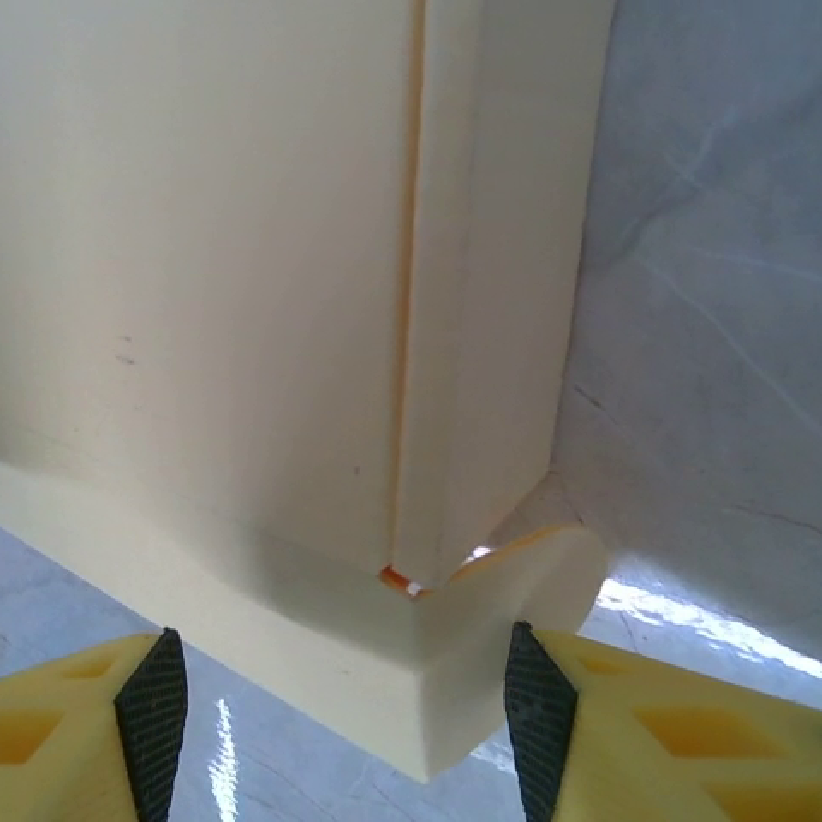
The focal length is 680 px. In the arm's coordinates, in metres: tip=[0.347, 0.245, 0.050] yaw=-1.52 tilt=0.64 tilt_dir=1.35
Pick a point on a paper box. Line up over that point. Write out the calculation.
Paper box: at (168, 257)
Going straight down, the gripper lands at: (356, 655)
Error right in the picture: about -0.027 m
Error up in the picture: about 0.054 m
Picture right, in the arm's axes = (cos(yaw), sin(yaw)) = (cos(-1.52), sin(-1.52)) = (0.051, -0.999)
Picture up, in the arm's axes = (-sin(yaw), cos(yaw)) = (0.999, 0.051)
Move = error right * picture right + error up * picture up = -0.027 * (0.051, -0.999) + 0.054 * (0.999, 0.051) = (0.053, 0.030) m
Target = tip + move = (0.347, 0.245) + (0.053, 0.030) = (0.400, 0.275) m
Length of the move = sqrt(0.053^2 + 0.030^2) = 0.061 m
Lined up before the move (within 0.02 m)? 0.061 >= 0.02, so no
